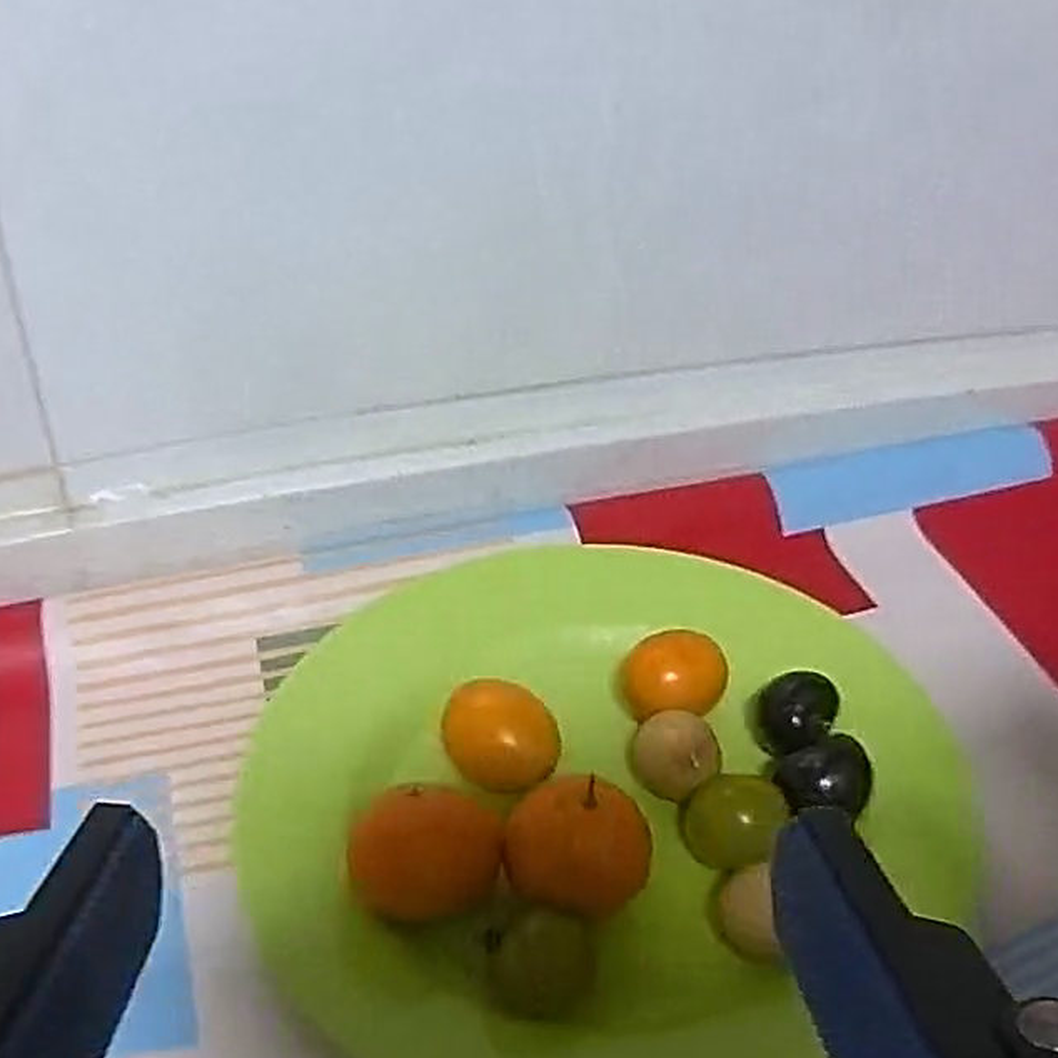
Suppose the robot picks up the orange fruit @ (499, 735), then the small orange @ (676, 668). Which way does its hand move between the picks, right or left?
right

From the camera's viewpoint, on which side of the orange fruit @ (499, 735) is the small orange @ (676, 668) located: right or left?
right

